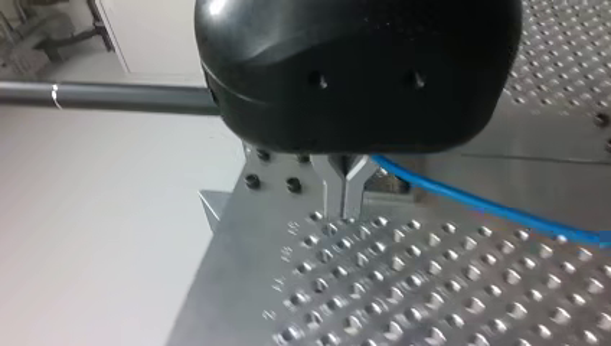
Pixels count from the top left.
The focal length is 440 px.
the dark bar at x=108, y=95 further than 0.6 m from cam No.
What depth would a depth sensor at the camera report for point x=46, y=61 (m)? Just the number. 1.923
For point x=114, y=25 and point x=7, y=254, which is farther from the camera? point x=114, y=25
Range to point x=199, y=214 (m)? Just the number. 1.226
